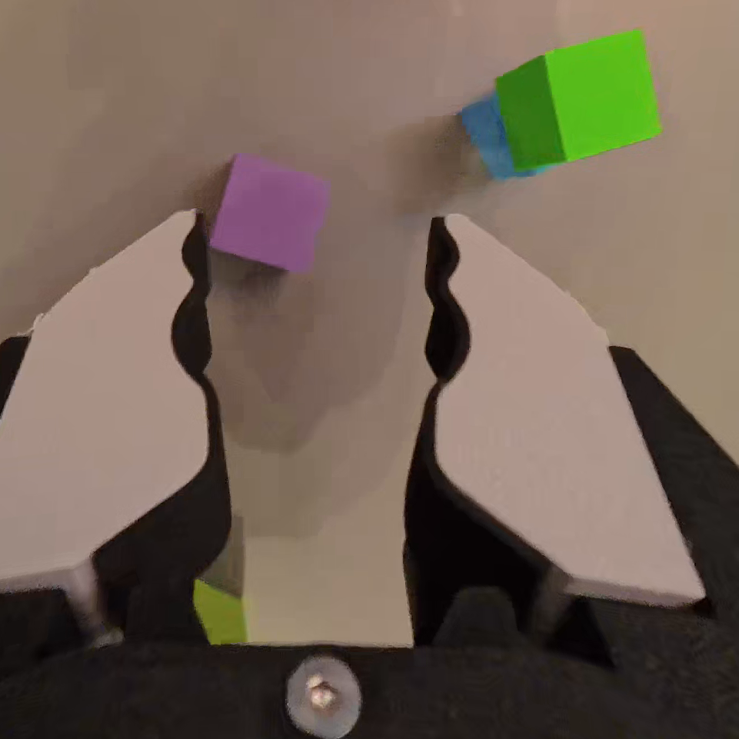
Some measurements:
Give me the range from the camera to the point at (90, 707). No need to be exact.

It's 5 centimetres away.

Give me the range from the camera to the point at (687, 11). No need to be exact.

It's 19 centimetres away.

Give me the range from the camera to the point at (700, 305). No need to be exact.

It's 22 centimetres away.

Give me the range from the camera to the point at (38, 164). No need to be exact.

It's 15 centimetres away.

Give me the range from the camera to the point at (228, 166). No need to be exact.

It's 17 centimetres away.

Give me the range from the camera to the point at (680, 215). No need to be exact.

It's 21 centimetres away.

